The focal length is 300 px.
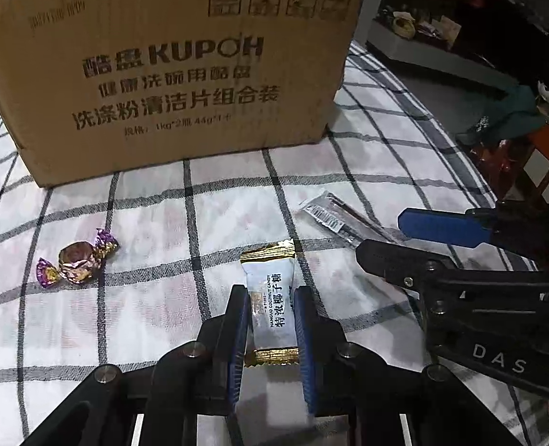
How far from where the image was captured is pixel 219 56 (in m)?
0.14

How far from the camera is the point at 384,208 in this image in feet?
0.68

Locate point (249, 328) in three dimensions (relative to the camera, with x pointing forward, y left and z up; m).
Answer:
(0.116, 0.010, -0.044)

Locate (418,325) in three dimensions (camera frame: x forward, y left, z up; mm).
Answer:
(157, -87, -63)

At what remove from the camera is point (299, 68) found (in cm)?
16.7

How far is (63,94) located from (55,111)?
13mm

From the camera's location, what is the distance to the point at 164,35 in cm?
12.2

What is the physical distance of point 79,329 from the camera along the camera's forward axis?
12.9 centimetres

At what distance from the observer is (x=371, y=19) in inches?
75.47

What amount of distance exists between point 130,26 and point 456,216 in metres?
0.20

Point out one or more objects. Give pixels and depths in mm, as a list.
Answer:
- cardboard box [174,52]: 133 mm
- white coconut candy [270,310]: 120 mm

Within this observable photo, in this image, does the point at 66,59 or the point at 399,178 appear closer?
the point at 66,59

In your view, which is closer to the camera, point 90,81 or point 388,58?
point 90,81

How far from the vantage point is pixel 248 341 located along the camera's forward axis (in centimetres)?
11.6

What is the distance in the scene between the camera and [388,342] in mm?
149

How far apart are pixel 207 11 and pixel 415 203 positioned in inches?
7.71

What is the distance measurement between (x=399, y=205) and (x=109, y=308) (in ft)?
0.68
